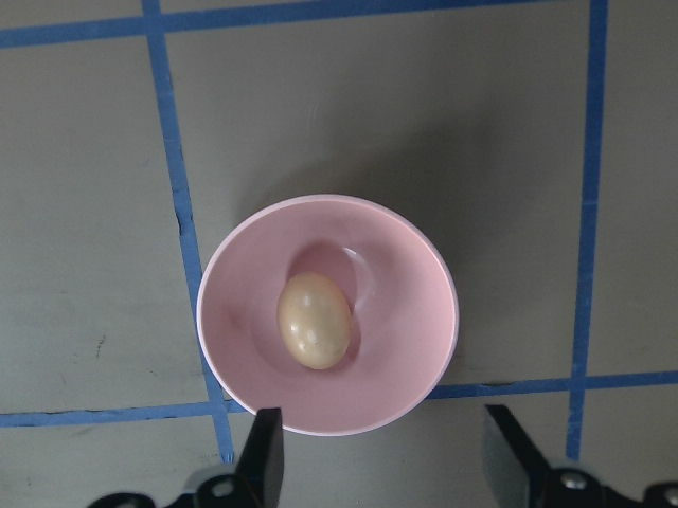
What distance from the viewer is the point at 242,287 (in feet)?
0.923

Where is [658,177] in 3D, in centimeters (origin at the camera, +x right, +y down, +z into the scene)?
(18.4, -4.4, 28.6)

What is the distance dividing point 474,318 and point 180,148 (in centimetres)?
20.7

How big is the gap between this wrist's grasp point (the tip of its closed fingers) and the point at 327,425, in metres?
0.123

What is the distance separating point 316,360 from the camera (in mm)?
283

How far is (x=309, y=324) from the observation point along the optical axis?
0.906 feet

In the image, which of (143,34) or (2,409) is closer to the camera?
(143,34)

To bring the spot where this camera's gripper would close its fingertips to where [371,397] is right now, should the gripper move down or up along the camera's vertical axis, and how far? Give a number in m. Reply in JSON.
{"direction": "down", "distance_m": 0.025}

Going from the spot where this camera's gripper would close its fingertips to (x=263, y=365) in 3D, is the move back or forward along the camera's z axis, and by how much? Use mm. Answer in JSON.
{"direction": "forward", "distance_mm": 128}

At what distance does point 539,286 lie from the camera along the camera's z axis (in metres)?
0.306

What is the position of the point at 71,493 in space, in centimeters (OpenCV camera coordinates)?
(-19.8, 17.5, 35.4)

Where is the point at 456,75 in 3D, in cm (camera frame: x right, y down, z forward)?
(6.2, -9.8, 27.1)

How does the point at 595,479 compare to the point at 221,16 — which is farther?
the point at 221,16

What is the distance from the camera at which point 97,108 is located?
278mm

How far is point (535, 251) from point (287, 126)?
0.166 meters

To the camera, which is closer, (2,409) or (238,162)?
(238,162)

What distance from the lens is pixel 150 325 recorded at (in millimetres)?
315

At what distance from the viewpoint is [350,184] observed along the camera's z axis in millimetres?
288

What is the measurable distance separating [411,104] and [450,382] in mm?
181

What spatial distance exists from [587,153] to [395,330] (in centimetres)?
15.2

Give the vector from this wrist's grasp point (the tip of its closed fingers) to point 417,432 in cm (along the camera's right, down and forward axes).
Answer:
(3.9, 6.5, 17.7)

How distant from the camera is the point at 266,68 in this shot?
271 mm

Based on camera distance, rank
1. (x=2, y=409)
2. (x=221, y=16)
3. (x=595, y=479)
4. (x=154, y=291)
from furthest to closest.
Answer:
(x=2, y=409) > (x=154, y=291) > (x=221, y=16) > (x=595, y=479)

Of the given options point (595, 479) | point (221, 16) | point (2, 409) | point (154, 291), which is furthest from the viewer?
point (2, 409)

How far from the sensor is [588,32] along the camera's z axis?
264mm

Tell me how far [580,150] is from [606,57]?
51 mm

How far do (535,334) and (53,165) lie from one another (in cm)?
31.3
